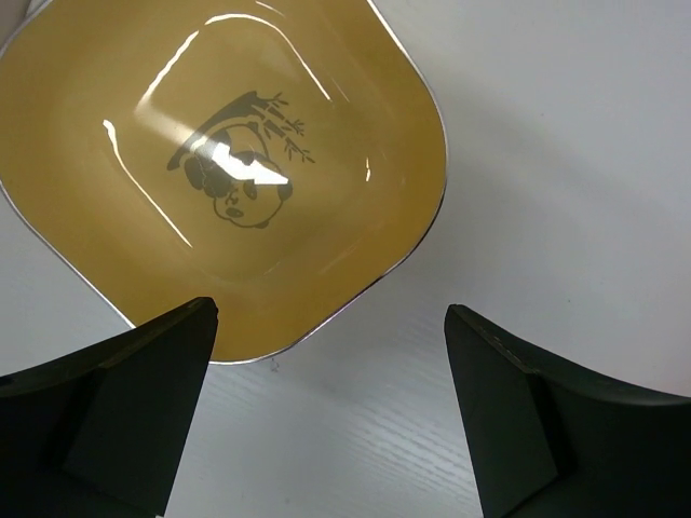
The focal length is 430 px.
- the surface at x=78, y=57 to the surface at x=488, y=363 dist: 0.164 meters
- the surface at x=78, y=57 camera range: 0.144 meters
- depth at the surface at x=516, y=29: 0.177 meters
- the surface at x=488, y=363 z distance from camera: 0.104 meters
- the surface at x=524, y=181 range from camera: 0.194 meters
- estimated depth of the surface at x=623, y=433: 0.054 meters
